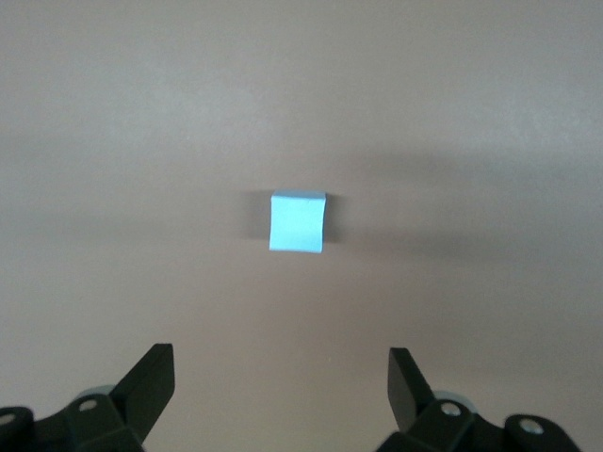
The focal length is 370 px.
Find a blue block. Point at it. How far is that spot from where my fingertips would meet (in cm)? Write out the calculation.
Where the fingertips would meet: at (281, 368), depth ≈ 16.4 cm
Blue block: at (298, 211), depth ≈ 39.1 cm
Ahead = object depth - fingertip depth = 39.1 - 16.4 = 22.7 cm
Right of the fingertips ≈ 0.4 cm
Down from the fingertips ≈ -8.2 cm
Straight-line distance = √(ahead² + right² + down²) = √(22.7² + 0.4² + (-8.2)²) = 24.1 cm
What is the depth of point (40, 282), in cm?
48.7
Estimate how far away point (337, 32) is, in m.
0.403
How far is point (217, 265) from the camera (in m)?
0.473
